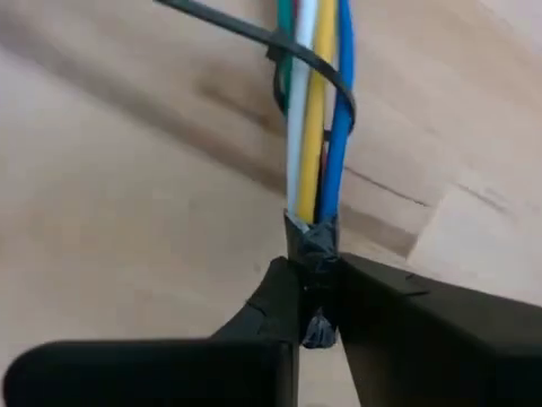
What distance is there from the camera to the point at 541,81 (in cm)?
13.3

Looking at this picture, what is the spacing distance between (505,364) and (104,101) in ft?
0.35

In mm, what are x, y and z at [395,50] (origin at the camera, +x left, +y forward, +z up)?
(-41, 118, 50)

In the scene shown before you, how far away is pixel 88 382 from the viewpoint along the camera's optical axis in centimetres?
3.5

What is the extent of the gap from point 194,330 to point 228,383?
93mm

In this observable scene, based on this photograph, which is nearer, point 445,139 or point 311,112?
point 311,112

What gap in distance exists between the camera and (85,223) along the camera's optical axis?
0.352 feet

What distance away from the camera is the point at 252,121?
11.3 centimetres

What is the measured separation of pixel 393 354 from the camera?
0.216 feet

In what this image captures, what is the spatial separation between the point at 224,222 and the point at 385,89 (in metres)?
0.07

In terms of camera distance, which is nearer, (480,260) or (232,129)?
(232,129)

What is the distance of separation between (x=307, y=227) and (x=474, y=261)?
0.09 metres

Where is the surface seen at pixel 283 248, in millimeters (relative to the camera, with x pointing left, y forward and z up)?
(-4, 123, -15)

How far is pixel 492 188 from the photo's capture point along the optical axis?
13.7 cm

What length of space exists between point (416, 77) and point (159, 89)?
0.08 metres

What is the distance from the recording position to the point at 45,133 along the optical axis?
0.10m

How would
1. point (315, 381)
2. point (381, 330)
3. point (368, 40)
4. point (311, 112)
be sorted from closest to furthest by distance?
point (381, 330) → point (311, 112) → point (368, 40) → point (315, 381)

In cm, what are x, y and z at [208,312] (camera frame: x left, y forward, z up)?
(2.1, 12.2, -3.6)

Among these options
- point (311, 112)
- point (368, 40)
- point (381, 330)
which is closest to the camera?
point (381, 330)

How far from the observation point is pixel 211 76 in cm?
10.7

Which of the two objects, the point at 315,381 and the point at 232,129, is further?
the point at 315,381

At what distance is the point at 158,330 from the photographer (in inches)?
4.69

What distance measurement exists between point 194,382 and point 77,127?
9.0 centimetres
